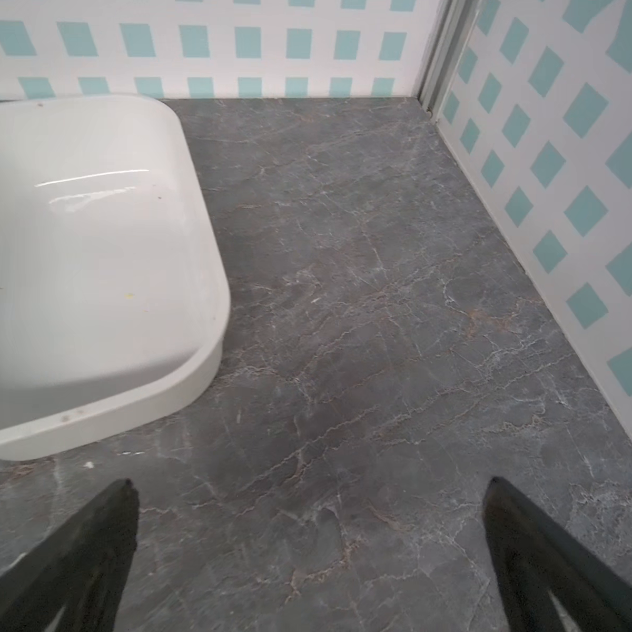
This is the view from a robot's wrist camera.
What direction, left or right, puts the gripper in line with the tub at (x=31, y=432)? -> left
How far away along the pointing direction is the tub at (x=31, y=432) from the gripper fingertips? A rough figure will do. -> ~5 cm
